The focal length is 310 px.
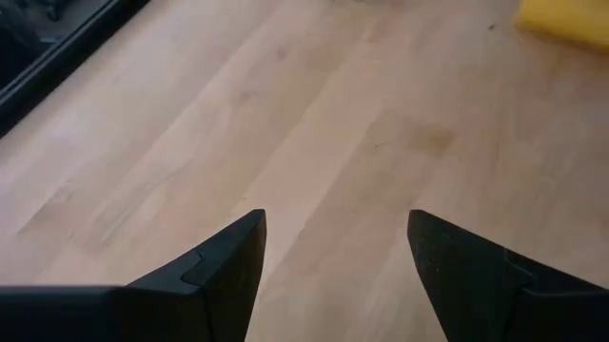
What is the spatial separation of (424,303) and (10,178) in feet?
1.087

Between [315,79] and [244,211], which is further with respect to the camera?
[315,79]

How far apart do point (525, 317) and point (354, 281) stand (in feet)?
0.357

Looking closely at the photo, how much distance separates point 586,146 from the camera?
16.4 cm

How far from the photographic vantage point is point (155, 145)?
23.7 centimetres

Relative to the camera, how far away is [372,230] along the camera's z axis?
17.0 centimetres

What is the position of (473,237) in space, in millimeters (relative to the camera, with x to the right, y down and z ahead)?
(44, 17, 81)

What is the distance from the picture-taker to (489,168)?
0.559 ft

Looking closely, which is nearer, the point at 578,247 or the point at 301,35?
the point at 578,247

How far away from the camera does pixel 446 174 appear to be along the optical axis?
0.573 feet

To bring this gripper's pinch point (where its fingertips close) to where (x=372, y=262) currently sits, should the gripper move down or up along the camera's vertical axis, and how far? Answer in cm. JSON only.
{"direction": "down", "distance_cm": 2.8}

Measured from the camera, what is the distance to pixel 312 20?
263mm

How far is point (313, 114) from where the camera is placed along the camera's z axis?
21.6 cm

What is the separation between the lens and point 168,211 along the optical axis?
8.10 inches

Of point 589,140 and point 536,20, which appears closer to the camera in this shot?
point 589,140

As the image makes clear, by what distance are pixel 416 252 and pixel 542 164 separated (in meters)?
0.117

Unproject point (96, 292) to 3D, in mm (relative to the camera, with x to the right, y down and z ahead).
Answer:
(-25, 14, 36)

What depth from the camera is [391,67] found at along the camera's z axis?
220mm

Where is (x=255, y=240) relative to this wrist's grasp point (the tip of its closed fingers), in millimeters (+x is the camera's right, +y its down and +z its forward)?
(-25, 1, -18)

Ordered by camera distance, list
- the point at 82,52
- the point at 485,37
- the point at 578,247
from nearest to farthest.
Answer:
the point at 578,247 → the point at 485,37 → the point at 82,52

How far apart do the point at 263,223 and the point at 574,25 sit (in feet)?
0.710

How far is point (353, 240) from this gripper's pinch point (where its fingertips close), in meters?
0.064

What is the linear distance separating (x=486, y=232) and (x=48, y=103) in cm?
38.4

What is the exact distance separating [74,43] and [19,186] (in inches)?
5.91

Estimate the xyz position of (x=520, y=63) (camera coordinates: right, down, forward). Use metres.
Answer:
(0.138, -0.072, 0.197)

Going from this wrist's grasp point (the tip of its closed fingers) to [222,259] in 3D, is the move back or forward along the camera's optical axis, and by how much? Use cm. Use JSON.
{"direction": "back", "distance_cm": 4.0}

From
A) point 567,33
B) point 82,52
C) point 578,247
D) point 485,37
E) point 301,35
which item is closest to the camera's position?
point 578,247
